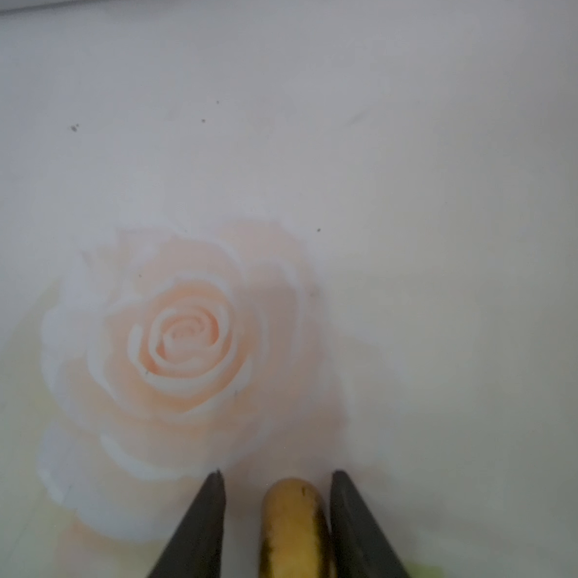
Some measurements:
Measured from the fingertips, the rounded gold cap near <293, 524> is 13 millimeters away.
